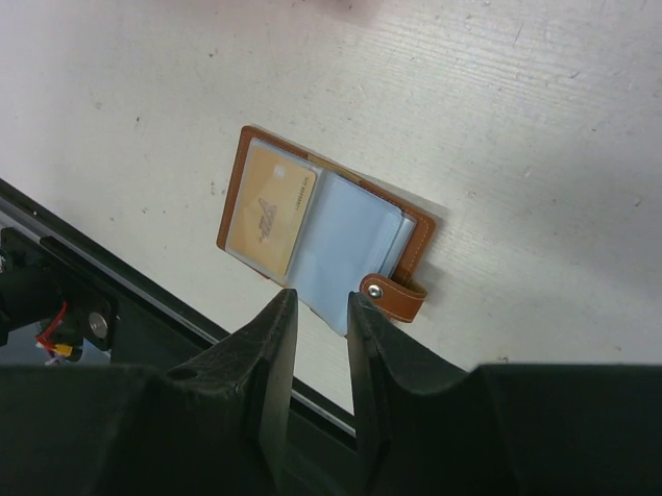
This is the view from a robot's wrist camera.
- the spot at column 185, row 137 distance from the gold card located at column 271, row 212: 4 in
- the spot at column 78, row 139 observed depth: 15 in
- the gold card located at column 271, row 212 depth (from camera): 12 in
- camera depth of the spot at column 497, row 307: 10 in
- d(the spot at column 642, row 76, the spot at column 84, row 50): 16 in
- shallower of the spot at column 438, row 83 and the spot at column 204, row 209: The spot at column 438, row 83
- nearer the camera, the spot at column 84, row 50 or the spot at column 642, row 76: The spot at column 642, row 76
